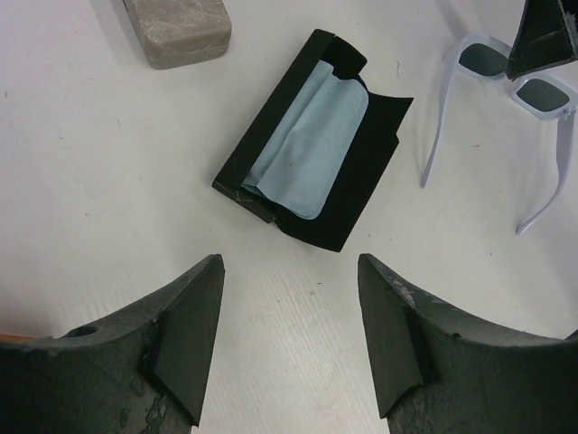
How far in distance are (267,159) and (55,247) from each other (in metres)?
0.158

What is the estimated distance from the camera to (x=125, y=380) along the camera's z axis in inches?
2.43

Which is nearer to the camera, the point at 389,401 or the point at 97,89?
the point at 389,401

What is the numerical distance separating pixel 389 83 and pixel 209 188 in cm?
19.9

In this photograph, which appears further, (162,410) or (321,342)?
(321,342)

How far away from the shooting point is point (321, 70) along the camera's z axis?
303 mm

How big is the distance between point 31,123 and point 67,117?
0.074ft

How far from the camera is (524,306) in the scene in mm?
330

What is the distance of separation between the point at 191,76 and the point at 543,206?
14.36 inches

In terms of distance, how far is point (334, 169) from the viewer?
291mm

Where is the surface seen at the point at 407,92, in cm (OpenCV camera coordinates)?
(10.9, -11.9, 33.9)

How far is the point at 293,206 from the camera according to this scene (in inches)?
10.62

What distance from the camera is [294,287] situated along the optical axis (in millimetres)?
270

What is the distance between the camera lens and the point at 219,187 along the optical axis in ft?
0.824

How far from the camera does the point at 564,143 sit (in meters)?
0.387

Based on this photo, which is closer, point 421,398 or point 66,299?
point 421,398

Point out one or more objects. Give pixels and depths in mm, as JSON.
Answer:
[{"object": "open black case", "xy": [361, 172], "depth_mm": 281}, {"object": "light blue cloth", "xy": [312, 136], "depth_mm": 290}, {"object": "pale sunglasses", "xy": [543, 95], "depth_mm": 367}]

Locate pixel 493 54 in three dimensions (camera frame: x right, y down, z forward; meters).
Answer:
(0.201, -0.163, 0.353)
